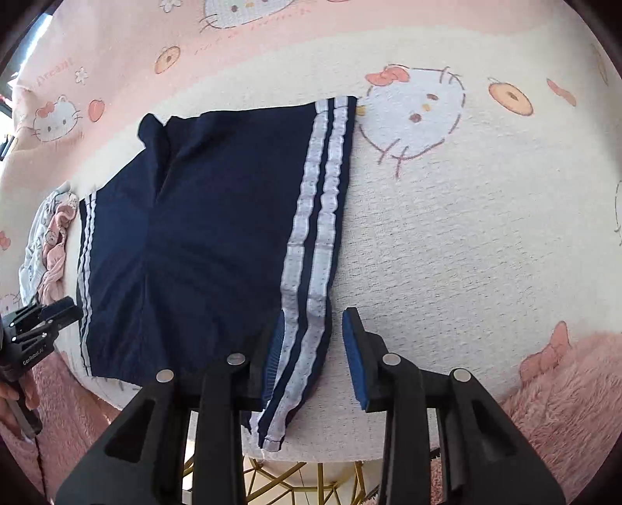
Question: At what distance from the camera does the point at (240, 209) appear (centimeters)?
Answer: 15.2 centimetres

Question: In this picture, how far from the camera is the point at (198, 331) (centimeters)?
Answer: 13.5 centimetres

Question: What's the spatial distance between the point at (319, 123) and the point at (401, 324) (centimeters)?
Answer: 15.2 centimetres

Question: I'm checking: the point at (319, 123) further than 7.8 centimetres from the camera?
Answer: Yes

Question: distance camera the point at (204, 338)
Report lengths in centimeters.
Answer: 13.3 centimetres

Question: Would you say the point at (401, 324) sits under 20 centimetres away from the camera?
Answer: Yes

Question: I'm wondering how far the point at (198, 331) is from the point at (339, 177). Report lengths in centimeters.
Answer: 13.5 centimetres

